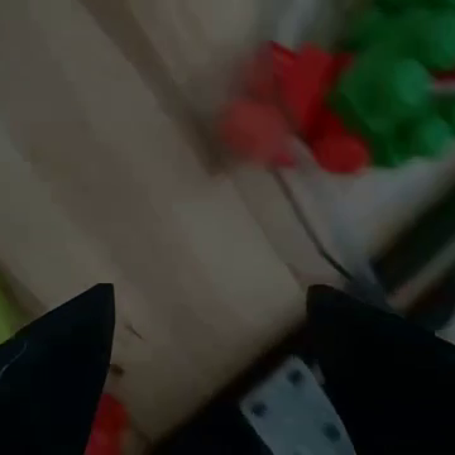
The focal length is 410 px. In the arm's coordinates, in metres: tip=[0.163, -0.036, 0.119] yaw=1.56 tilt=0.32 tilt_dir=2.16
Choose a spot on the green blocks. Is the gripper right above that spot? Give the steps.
Green blocks: at (400, 89)
Spot straight below the gripper: (132, 221)
Gap right in the image ≈ 0.115 m
Gap up in the image ≈ 0.068 m
Image right, in the arm's axes = (cos(yaw), sin(yaw)) = (cos(1.56), sin(1.56)) = (0.011, 1.000)
Image up, in the arm's axes = (-sin(yaw), cos(yaw)) = (-1.000, 0.011)
Move = gap right * image right + gap up * image up = 0.115 * (0.011, 1.000) + 0.068 * (-1.000, 0.011) = (-0.067, 0.116) m
New position = tip + move = (0.163, -0.036) + (-0.067, 0.116) = (0.096, 0.080) m
Length of the move = sqrt((-0.067)^2 + 0.116^2) = 0.134 m
Lined up (within 0.02 m)? 0.134 >= 0.02, so no
